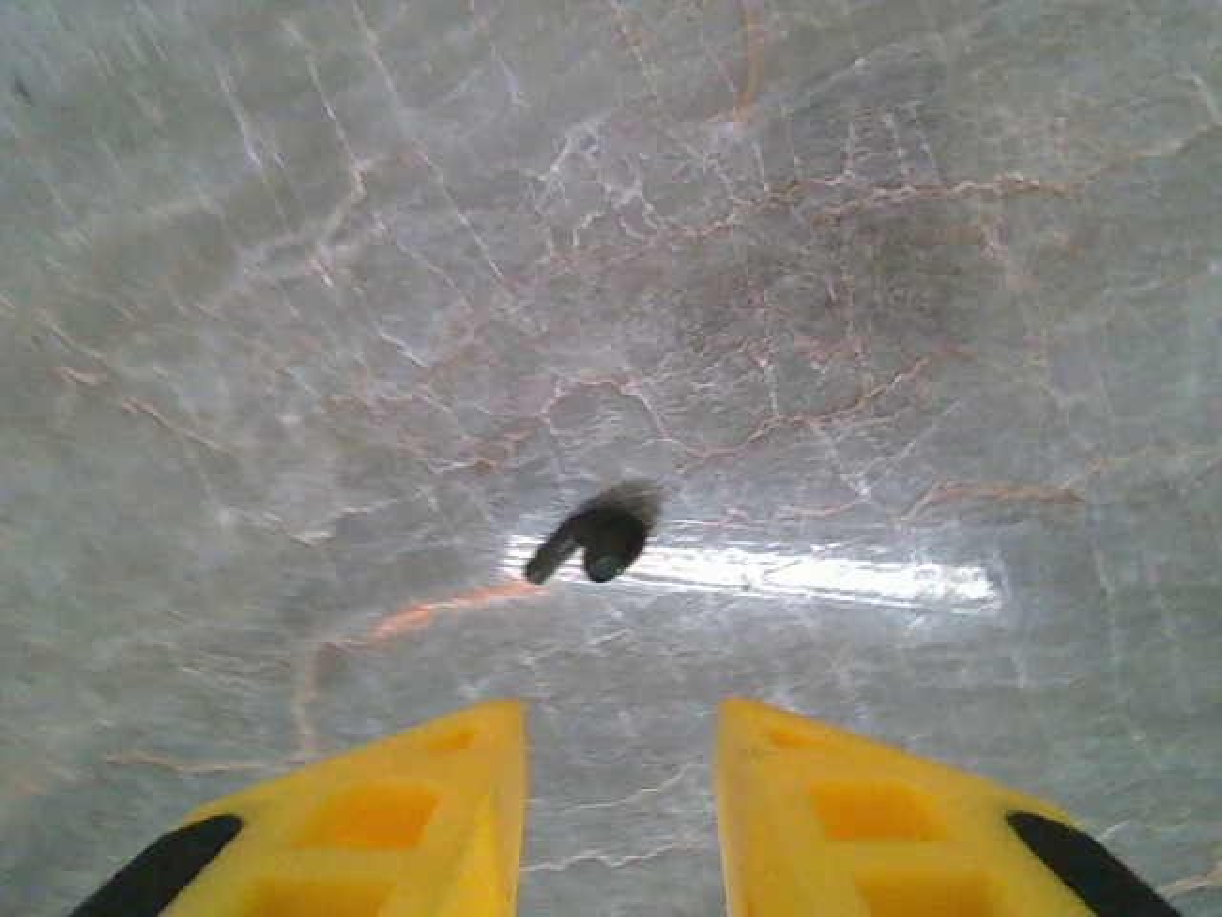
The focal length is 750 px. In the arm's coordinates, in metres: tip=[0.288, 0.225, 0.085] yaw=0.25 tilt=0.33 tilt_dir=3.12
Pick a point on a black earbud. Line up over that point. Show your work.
Black earbud: at (596, 535)
Going straight down, the gripper lands at: (723, 508)
Error right in the image ≈ -0.025 m
Error up in the image ≈ -0.007 m
Image right, in the arm's axes = (cos(yaw), sin(yaw)) = (cos(0.25), sin(0.25)) = (0.969, 0.247)
Image up, in the arm's axes = (-sin(yaw), cos(yaw)) = (-0.247, 0.969)
Move = error right × image right + error up × image up = -0.025 × (0.969, 0.247) + (-0.007) × (-0.247, 0.969) = (-0.022, -0.013) m
Target = tip + move = (0.288, 0.225) + (-0.022, -0.013) = (0.266, 0.212) m
Distance to move = √((-0.022)² + (-0.013)²) = 0.026 m
Already lined up (within 0.02 m)? 0.026 ≥ 0.02, so no
